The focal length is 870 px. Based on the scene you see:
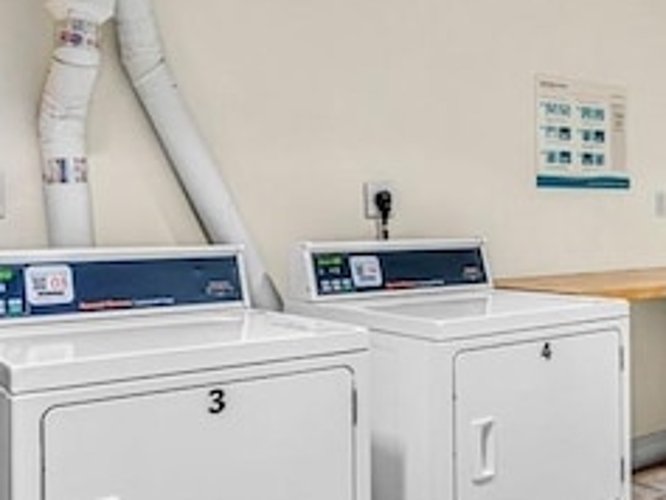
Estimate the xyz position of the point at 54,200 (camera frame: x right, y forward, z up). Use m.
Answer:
(-0.64, 2.16, 0.12)

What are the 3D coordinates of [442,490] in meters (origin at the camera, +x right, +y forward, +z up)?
(0.25, 1.91, -0.53)

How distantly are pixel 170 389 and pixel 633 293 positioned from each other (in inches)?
66.1

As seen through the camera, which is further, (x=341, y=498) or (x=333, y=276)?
(x=333, y=276)

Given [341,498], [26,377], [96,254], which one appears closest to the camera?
[26,377]

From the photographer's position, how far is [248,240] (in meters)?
2.39

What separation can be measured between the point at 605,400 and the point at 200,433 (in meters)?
1.12

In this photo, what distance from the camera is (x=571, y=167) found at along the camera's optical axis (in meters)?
3.37

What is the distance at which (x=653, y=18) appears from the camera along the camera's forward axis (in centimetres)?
363

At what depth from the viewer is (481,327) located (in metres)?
1.96

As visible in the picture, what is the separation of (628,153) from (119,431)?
2680 millimetres

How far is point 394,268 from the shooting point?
2.60 meters

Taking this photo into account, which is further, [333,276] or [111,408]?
[333,276]

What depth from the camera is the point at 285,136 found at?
2.62 m

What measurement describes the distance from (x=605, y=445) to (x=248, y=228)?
1.15 meters

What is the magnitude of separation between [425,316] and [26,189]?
3.33 feet

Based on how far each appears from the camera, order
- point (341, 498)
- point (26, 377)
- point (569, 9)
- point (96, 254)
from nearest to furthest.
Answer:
point (26, 377) < point (341, 498) < point (96, 254) < point (569, 9)

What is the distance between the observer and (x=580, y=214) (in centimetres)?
340

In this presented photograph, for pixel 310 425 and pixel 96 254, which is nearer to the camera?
pixel 310 425

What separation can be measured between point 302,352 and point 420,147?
4.52 feet

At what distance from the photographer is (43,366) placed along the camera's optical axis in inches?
58.9

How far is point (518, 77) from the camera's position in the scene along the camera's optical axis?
10.5 ft

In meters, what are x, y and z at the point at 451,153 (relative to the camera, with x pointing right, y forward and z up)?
(0.42, 3.01, 0.34)
